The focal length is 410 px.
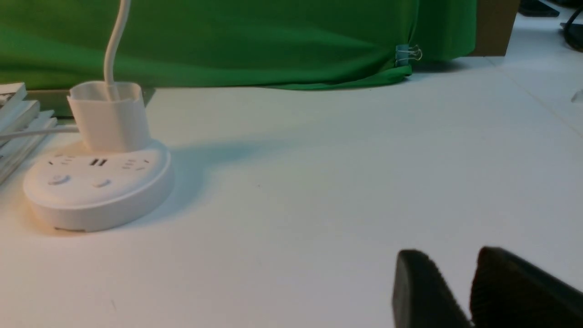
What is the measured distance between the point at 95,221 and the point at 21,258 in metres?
0.06

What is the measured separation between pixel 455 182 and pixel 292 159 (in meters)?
0.17

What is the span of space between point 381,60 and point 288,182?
30.5 centimetres

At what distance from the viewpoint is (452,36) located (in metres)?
0.64

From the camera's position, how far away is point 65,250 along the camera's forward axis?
34.5 cm

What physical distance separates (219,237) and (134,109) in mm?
154

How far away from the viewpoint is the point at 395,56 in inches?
24.76

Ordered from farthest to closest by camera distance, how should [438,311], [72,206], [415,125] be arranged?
1. [415,125]
2. [72,206]
3. [438,311]

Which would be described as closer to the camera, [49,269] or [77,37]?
[49,269]

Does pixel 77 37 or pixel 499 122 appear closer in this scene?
pixel 499 122

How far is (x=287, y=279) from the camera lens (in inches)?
12.50

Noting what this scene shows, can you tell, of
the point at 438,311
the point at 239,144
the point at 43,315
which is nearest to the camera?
the point at 438,311

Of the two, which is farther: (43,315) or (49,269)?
(49,269)

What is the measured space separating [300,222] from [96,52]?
0.43 m

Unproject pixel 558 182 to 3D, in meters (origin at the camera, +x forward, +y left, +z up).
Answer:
(0.423, -0.272, -0.015)

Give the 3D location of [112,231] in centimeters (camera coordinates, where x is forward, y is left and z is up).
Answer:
(36.5, 15.8, -5.6)

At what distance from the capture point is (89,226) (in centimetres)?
36.1

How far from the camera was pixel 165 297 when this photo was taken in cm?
30.4

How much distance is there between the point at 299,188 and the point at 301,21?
0.979ft

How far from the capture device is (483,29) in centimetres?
72.1

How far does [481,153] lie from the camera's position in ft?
1.55

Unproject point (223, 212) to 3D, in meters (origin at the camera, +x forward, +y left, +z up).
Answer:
(0.387, 0.064, -0.042)

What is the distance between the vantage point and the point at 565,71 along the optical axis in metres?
0.69
